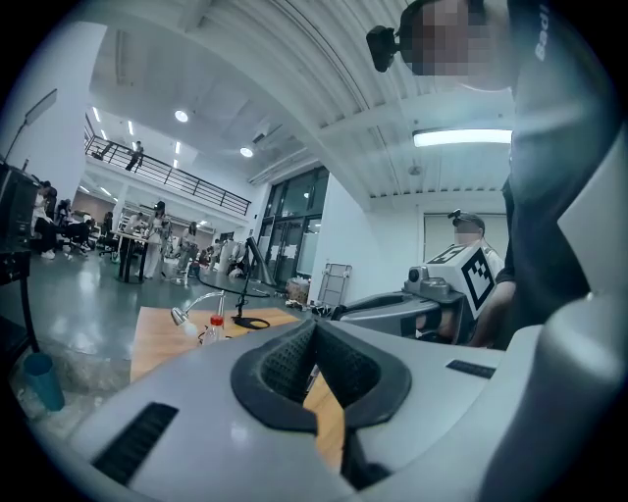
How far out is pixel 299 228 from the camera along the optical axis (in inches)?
183.20

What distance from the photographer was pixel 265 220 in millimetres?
5408

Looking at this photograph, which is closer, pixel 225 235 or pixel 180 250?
pixel 180 250

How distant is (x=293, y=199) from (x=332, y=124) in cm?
366.0

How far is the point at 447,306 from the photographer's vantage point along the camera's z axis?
0.357 feet

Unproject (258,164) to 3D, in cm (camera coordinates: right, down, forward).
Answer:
(-221.8, -341.5, 522.6)

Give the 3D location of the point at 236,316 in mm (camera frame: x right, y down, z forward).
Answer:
(-454, 392, 771)

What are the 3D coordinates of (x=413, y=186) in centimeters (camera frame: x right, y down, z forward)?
(186.0, -118.2, 235.1)

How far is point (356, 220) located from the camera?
3.291m

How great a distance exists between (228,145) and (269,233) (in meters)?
3.617

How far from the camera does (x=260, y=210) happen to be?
5307mm

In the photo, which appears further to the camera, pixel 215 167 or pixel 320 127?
pixel 215 167

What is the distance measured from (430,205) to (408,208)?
0.435m

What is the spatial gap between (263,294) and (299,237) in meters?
1.987

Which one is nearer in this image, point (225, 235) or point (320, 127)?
point (320, 127)

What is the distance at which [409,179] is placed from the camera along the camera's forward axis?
7.229 feet

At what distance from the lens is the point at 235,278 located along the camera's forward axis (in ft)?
14.696

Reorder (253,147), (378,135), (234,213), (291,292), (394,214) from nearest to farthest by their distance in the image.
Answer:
(378,135) → (394,214) → (291,292) → (253,147) → (234,213)

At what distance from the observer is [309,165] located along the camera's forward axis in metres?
4.532

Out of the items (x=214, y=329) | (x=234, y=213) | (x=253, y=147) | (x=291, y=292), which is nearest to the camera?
(x=214, y=329)

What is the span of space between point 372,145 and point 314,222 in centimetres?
285.3

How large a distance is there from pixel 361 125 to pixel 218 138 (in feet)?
17.199

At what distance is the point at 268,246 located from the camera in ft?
16.629
